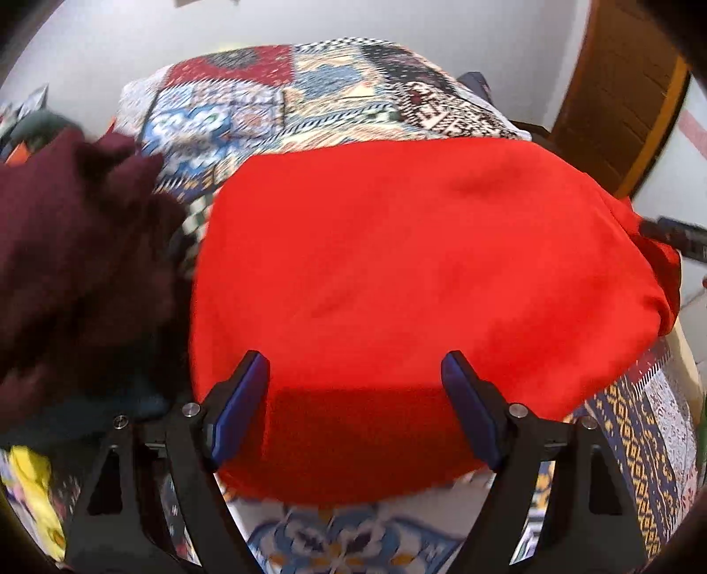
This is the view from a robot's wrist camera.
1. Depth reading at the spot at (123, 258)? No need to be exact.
~8cm
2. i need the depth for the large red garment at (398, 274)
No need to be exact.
~13cm
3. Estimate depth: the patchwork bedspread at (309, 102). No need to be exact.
~36cm
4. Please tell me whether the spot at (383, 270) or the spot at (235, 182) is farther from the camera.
the spot at (235, 182)
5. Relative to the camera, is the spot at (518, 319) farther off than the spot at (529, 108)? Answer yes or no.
no
